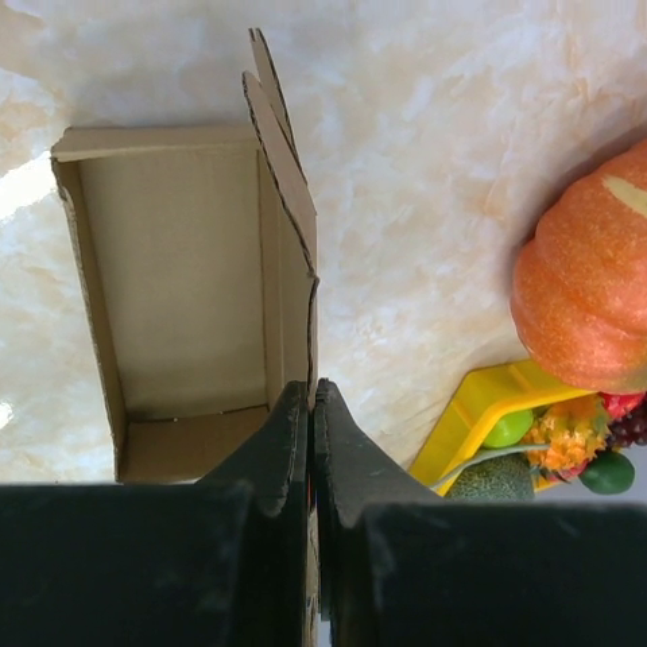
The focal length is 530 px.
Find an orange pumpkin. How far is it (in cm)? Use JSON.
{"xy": [626, 283], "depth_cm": 33.4}
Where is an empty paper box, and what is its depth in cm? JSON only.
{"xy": [182, 270], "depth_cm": 29.4}
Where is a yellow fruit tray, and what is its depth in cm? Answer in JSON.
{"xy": [464, 419], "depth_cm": 54.8}
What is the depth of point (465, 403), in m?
0.55
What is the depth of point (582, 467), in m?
0.70
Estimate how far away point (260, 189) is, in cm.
27.9
